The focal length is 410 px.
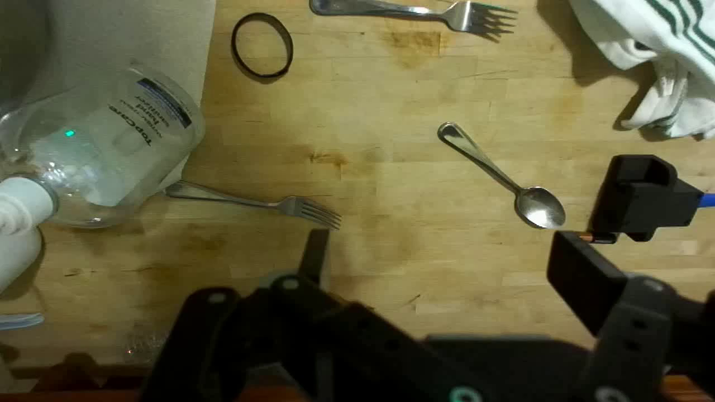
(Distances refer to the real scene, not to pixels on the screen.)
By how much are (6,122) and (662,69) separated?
58.4cm

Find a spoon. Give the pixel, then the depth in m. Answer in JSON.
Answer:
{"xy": [539, 206], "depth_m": 0.502}

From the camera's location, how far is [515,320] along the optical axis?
1.952ft

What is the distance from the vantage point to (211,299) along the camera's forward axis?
0.10m

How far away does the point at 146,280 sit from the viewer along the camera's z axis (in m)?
0.56

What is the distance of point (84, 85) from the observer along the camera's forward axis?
385 mm

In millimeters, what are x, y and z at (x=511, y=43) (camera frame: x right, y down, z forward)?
(155, -163, 421)

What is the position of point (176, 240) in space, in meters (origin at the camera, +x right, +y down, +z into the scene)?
(-0.236, 0.048, 0.526)

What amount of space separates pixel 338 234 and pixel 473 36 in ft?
0.91

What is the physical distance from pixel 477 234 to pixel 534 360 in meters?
0.45

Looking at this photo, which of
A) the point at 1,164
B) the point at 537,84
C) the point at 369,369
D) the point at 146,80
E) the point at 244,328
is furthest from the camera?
the point at 537,84

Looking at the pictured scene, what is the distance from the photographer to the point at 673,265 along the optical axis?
556 millimetres

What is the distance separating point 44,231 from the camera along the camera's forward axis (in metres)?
0.52

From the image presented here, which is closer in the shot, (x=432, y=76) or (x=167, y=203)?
(x=432, y=76)

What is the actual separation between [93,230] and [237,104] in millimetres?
258

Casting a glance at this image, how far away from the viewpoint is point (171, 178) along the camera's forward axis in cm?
46.2

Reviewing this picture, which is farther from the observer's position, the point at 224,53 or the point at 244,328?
the point at 224,53

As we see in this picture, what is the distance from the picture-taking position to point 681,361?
11.4 cm
